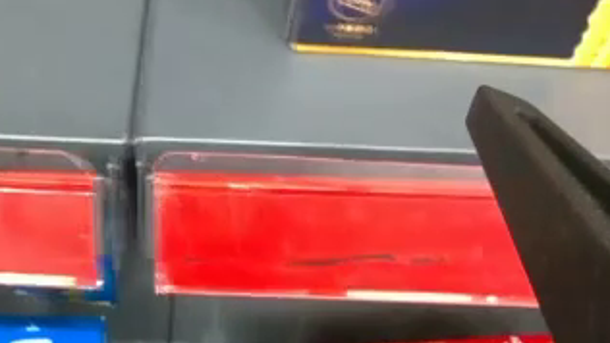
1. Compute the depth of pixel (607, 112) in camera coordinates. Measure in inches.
8.8
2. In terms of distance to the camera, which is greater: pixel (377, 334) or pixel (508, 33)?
pixel (377, 334)
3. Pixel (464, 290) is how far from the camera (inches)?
8.6
